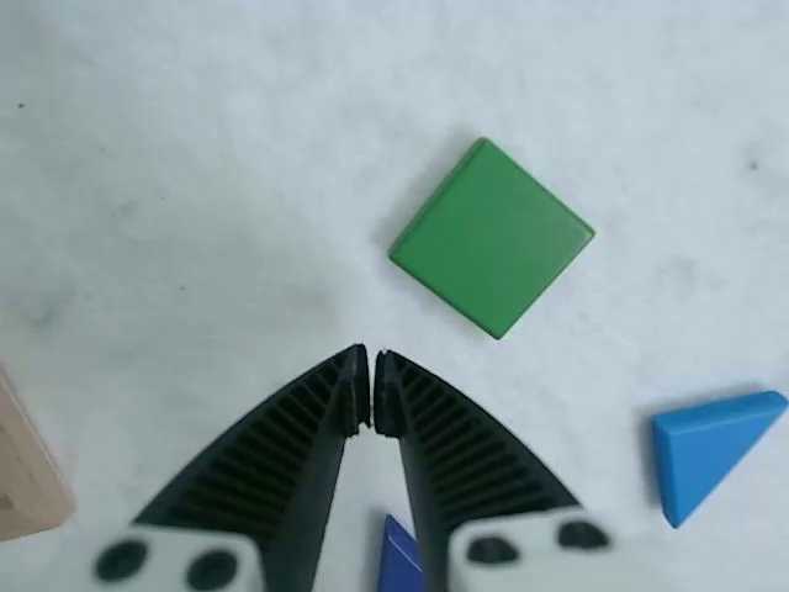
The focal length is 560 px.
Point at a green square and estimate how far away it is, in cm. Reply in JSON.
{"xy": [492, 238], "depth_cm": 13.6}
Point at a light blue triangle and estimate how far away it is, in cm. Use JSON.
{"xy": [709, 450], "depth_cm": 15.5}
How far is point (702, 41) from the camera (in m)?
0.130
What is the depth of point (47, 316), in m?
0.152
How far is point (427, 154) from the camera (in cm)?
13.9
